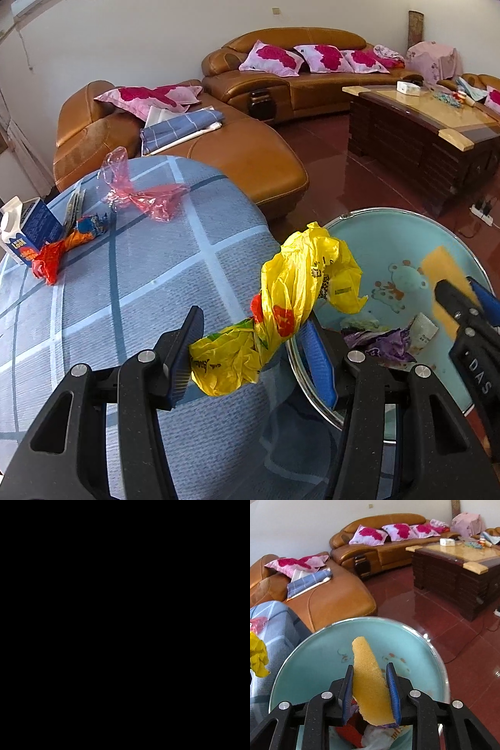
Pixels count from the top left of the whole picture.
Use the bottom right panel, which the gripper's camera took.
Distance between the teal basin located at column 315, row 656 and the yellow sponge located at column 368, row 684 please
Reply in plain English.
Straight-line distance, the teal basin located at column 315, row 656 to the yellow sponge located at column 368, row 684: 15.3 centimetres.

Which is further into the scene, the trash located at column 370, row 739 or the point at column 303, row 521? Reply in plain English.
In terms of distance to the camera, between the trash located at column 370, row 739 and the point at column 303, row 521 the larger belongs to the point at column 303, row 521.

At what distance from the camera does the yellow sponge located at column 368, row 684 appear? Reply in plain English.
Seen from the camera, the yellow sponge located at column 368, row 684 lies at a depth of 9.9 centimetres.

